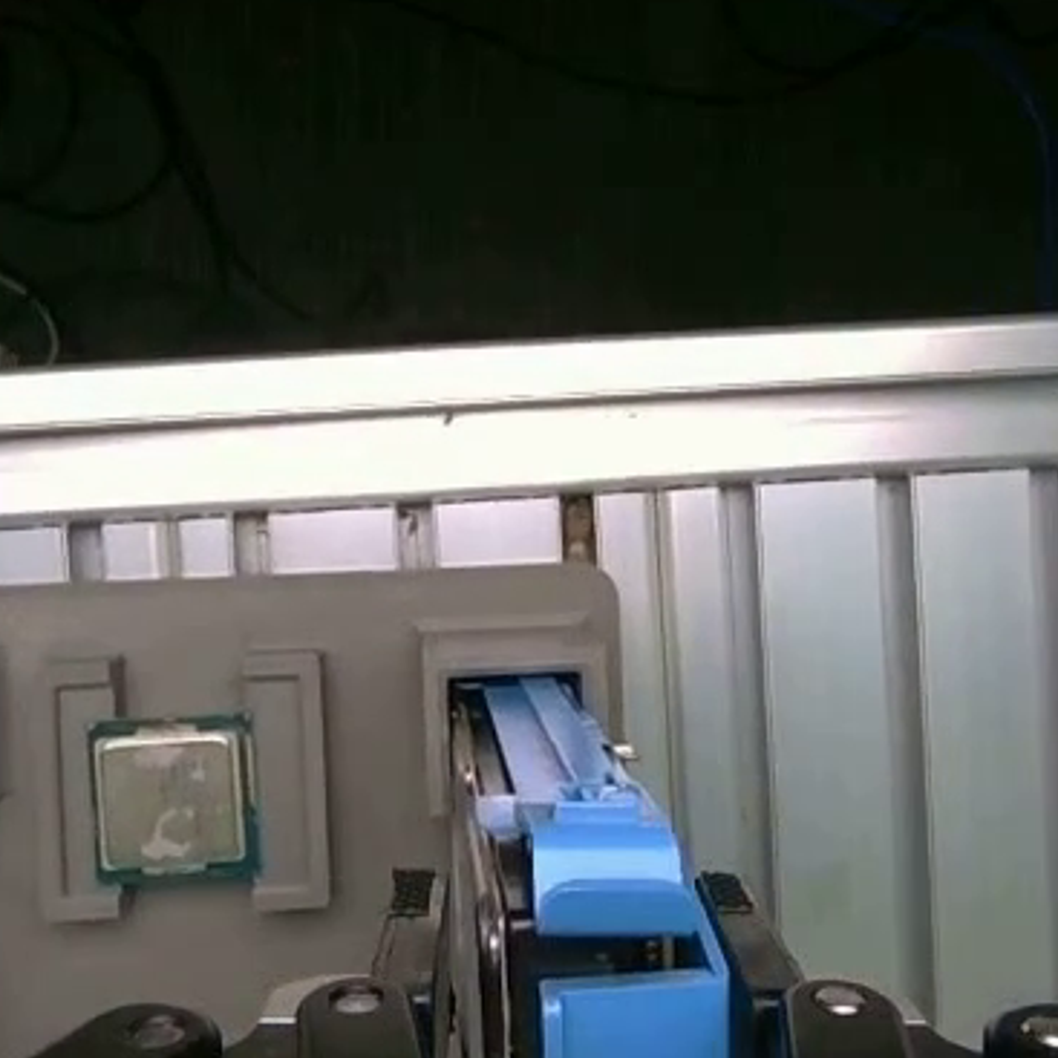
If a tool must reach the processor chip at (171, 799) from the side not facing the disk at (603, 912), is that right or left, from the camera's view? left
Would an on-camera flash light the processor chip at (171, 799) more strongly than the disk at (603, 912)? no
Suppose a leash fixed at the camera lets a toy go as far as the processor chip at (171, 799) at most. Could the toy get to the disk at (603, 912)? yes
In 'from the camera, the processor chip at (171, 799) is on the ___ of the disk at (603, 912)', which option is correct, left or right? left
